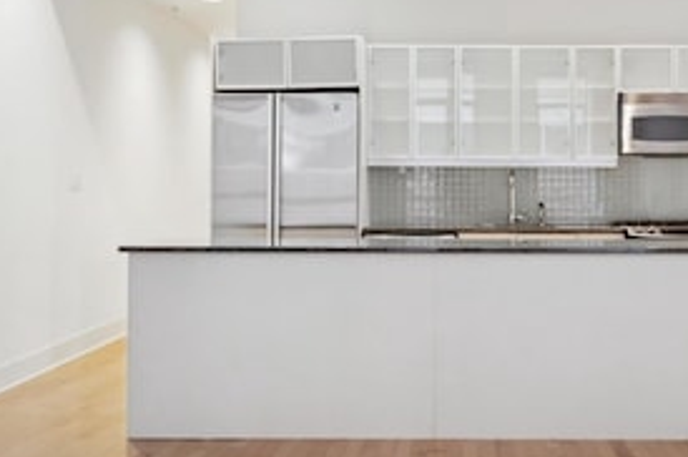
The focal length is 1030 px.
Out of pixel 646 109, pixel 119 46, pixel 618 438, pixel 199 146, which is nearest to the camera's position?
pixel 618 438

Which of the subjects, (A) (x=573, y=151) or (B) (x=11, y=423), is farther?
(A) (x=573, y=151)

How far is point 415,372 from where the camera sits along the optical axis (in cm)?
476

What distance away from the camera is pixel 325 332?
189 inches

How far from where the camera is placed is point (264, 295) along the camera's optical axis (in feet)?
15.9

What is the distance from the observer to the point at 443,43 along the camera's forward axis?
282 inches

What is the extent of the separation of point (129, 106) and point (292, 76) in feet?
5.75

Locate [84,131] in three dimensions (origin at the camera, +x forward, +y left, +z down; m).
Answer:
(7.28, 1.73, -0.66)

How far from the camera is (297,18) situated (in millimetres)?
7353

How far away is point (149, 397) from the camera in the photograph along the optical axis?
4951 millimetres

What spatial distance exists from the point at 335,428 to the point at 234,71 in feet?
9.87

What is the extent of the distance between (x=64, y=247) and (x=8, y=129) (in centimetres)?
104

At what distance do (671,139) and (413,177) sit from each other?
6.08 ft

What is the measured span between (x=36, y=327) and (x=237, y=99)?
1.88 m

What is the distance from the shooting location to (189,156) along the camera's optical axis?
31.7ft

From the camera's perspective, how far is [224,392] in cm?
490

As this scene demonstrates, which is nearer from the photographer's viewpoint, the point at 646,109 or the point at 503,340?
the point at 503,340

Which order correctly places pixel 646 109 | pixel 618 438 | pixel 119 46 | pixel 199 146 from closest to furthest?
pixel 618 438 → pixel 646 109 → pixel 119 46 → pixel 199 146

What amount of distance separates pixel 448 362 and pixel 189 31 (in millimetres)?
5659

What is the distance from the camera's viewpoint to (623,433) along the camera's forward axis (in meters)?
4.60

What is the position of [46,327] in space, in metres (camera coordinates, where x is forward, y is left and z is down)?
(6.81, 1.82, 0.61)

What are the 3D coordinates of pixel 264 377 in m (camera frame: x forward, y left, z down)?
(4.86, 0.35, 0.68)

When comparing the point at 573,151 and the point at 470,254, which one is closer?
the point at 470,254
